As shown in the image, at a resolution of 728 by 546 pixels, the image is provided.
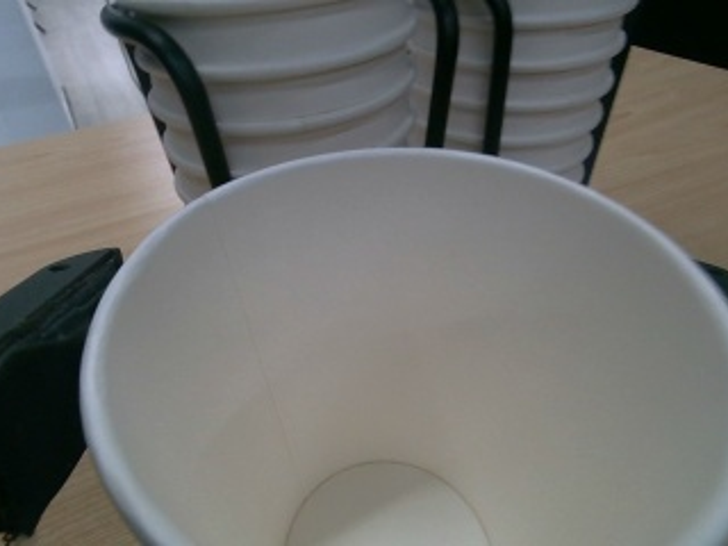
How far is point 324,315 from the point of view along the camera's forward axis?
0.332ft

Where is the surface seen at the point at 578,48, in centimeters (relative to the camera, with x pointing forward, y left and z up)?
(17.7, -7.6, 7.9)

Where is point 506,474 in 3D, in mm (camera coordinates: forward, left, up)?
(105, -30, -43)

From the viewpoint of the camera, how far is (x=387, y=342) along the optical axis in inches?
4.29

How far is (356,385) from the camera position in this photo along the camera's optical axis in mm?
117

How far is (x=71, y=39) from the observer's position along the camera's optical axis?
287.9 cm

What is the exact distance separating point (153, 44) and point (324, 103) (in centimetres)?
4.4

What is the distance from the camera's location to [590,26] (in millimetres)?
173

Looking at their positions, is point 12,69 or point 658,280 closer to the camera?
point 658,280

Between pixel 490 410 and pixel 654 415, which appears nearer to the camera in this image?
pixel 654 415

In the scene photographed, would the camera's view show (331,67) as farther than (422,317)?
Yes

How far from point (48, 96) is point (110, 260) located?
172.6 centimetres

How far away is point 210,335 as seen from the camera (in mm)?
85

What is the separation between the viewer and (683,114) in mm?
385

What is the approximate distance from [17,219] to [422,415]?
0.953ft

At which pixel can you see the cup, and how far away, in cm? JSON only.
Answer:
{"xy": [410, 376], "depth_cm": 11.4}

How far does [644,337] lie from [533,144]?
0.444ft

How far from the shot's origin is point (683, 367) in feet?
0.222
